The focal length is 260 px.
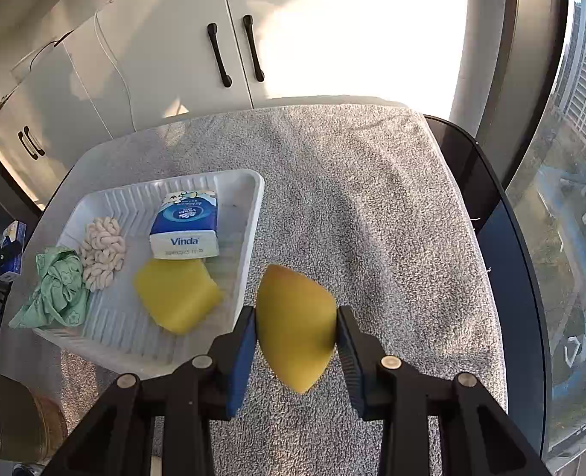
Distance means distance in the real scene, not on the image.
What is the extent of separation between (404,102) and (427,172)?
25.1 cm

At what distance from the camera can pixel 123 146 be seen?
1.311 feet

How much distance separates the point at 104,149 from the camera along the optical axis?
16.48 inches

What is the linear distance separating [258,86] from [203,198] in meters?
0.315

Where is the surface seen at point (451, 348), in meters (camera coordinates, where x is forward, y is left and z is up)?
(0.154, -0.116, -0.080)

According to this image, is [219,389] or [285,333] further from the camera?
[285,333]

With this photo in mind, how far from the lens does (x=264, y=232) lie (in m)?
0.236

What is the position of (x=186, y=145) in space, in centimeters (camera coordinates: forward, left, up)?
(34.9, 15.8, 13.8)

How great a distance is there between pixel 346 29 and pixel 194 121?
0.970 feet

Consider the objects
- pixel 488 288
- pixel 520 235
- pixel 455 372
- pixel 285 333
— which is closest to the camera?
pixel 285 333

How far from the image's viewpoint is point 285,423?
143 mm

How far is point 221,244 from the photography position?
23.2 centimetres

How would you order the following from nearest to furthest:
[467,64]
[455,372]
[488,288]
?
[455,372] < [488,288] < [467,64]

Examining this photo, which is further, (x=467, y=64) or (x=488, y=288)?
(x=467, y=64)

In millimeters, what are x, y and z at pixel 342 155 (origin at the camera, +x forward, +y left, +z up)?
(284, -56, 94)

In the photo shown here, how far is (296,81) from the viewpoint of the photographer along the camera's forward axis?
1.343ft

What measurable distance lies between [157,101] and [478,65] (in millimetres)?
630

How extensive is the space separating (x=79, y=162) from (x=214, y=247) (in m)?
0.506

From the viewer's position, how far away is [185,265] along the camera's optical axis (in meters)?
0.191

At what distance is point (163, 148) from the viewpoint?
0.357 m

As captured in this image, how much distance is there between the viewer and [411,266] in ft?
0.646

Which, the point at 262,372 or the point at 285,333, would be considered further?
the point at 262,372

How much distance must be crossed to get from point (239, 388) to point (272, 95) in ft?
1.579
